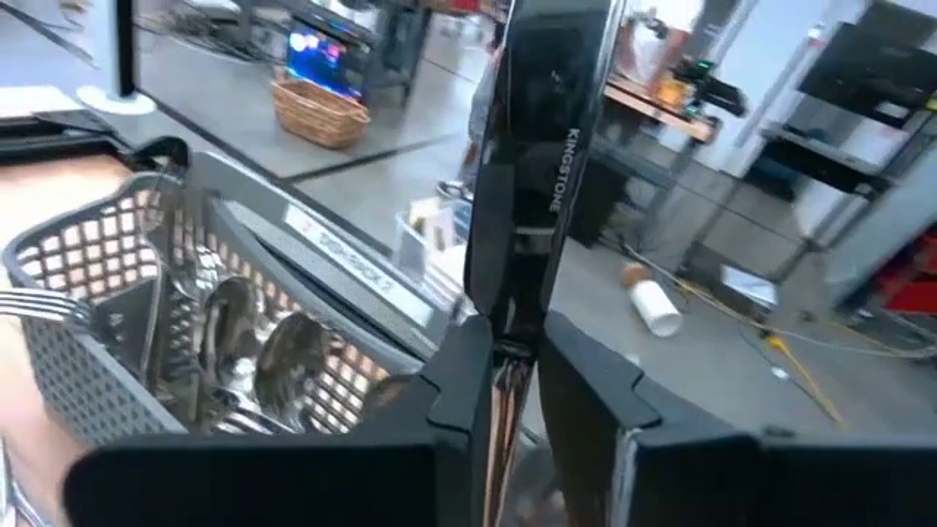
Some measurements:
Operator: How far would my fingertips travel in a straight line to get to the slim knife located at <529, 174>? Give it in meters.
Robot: roughly 0.038 meters
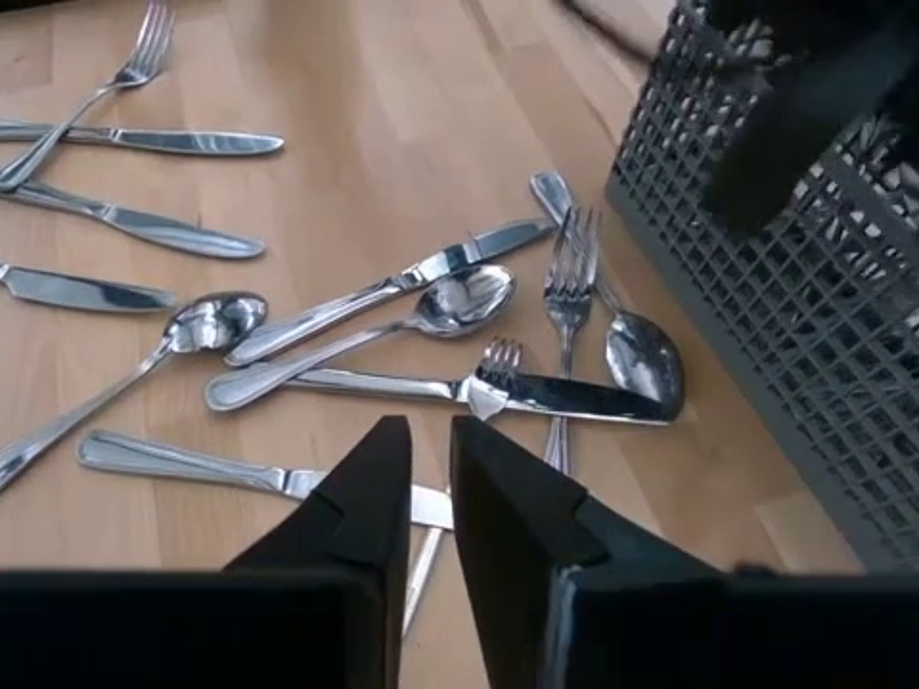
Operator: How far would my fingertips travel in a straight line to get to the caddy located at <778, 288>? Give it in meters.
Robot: roughly 0.255 meters
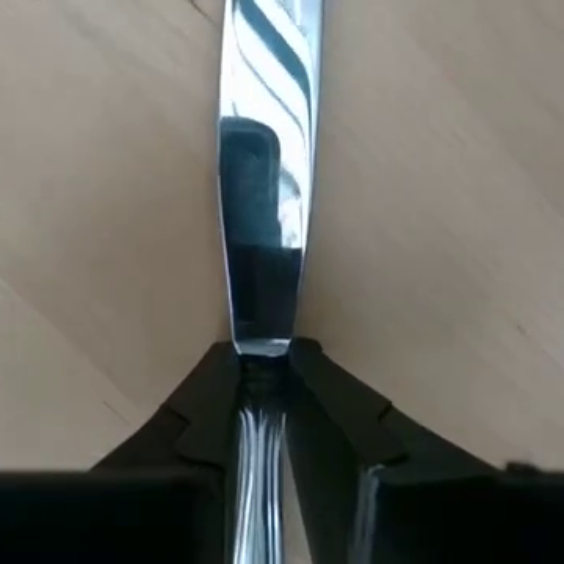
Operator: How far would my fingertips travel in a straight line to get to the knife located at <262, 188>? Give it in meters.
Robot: roughly 0.038 meters
